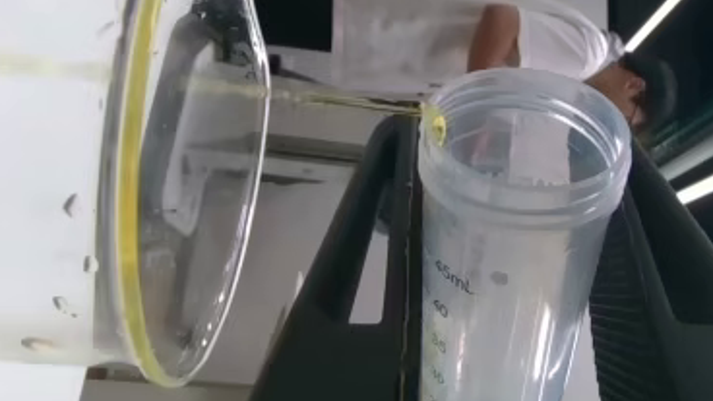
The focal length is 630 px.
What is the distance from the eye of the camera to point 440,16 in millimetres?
1432

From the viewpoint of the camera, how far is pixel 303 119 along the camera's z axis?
198.2 centimetres

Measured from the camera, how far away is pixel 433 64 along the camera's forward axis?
4.882 ft

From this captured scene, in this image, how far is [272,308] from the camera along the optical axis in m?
3.258

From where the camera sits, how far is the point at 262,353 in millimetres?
3212

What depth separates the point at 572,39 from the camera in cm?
144.1

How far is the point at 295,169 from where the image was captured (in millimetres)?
2084

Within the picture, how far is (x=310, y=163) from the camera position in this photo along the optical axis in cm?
202.6
